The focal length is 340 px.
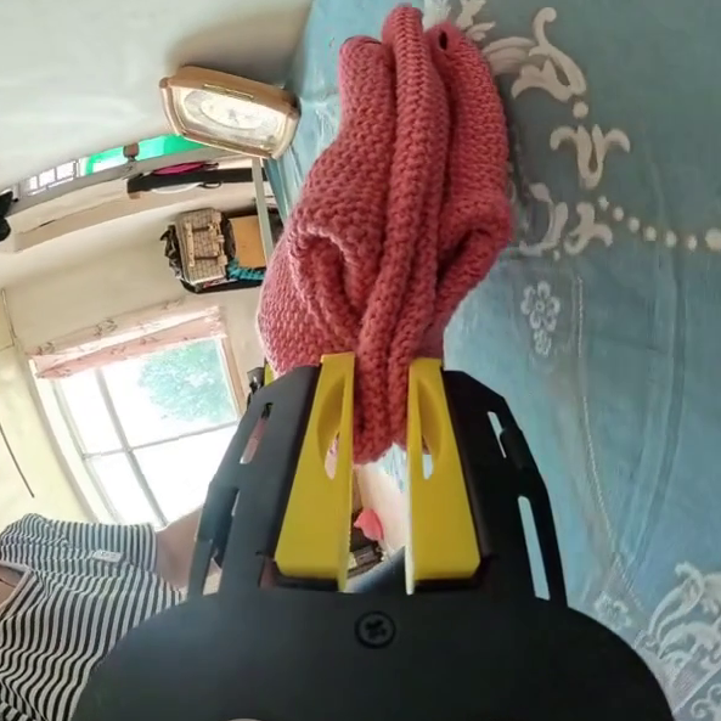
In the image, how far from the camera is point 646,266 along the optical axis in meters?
0.134

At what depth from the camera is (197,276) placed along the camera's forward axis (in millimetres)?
2203

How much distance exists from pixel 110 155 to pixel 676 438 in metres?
1.528

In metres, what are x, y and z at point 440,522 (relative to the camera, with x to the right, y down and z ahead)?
(0.017, 0.034, 0.066)

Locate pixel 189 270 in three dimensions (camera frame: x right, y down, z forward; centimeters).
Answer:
(-119.5, -62.4, 216.2)

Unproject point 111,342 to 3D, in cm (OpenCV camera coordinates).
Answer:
(-248.1, -19.0, 287.5)

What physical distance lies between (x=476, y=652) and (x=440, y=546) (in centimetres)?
2.4

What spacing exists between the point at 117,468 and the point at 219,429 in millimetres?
1510

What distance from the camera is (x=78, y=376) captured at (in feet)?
9.961

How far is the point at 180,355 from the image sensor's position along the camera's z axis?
10.651 ft

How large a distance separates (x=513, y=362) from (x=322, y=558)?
23.9 cm

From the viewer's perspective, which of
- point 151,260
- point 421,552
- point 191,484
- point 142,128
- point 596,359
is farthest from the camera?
point 191,484

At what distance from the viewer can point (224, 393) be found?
3.518m

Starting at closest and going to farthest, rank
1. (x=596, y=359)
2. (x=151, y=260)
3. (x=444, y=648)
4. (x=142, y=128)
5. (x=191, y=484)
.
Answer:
(x=444, y=648), (x=596, y=359), (x=142, y=128), (x=151, y=260), (x=191, y=484)

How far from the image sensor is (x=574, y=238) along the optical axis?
17.5cm

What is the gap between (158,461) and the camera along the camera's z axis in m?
3.574

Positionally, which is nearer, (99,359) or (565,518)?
(565,518)

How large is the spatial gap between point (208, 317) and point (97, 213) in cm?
150.2

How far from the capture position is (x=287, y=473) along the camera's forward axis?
7.6cm

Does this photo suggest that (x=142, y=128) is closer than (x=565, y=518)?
No

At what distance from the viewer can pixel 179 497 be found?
3.747 metres

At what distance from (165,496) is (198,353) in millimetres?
1990
